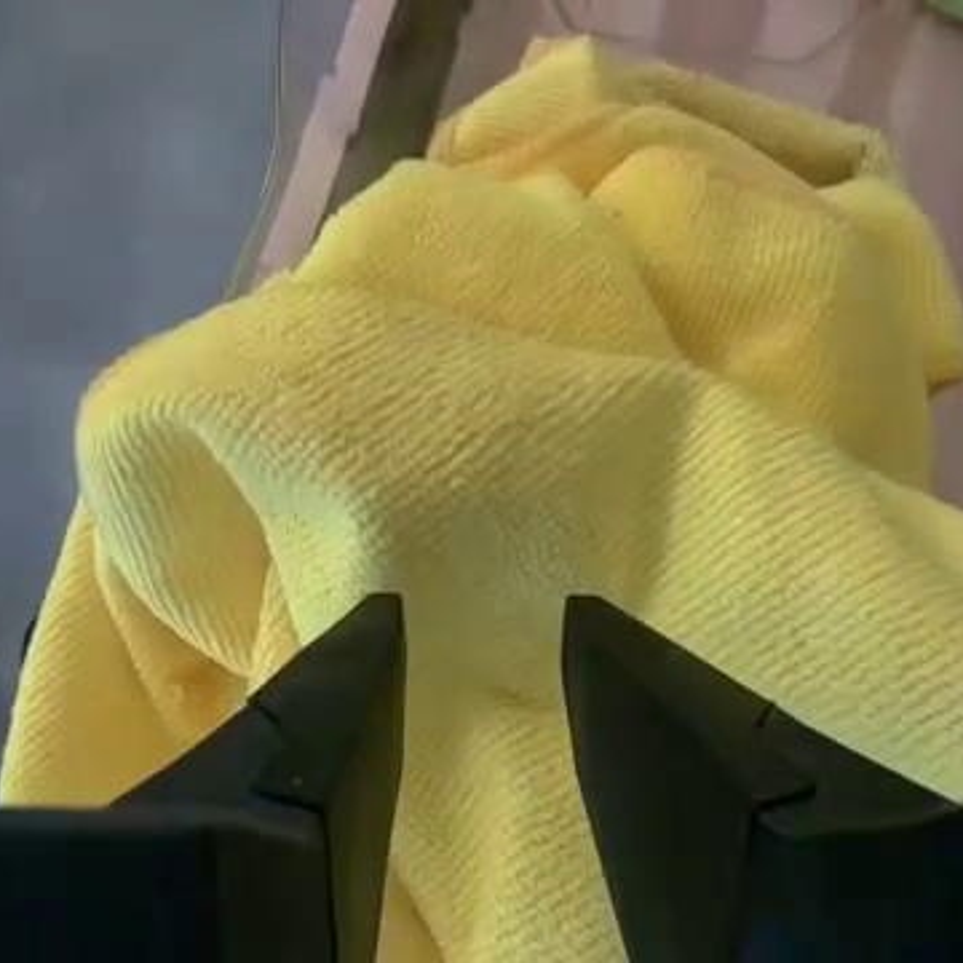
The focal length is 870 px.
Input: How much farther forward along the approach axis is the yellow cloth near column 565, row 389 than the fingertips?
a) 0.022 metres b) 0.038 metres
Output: b
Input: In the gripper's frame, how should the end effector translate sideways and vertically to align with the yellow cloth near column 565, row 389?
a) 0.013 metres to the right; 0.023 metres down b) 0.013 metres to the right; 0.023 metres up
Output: b
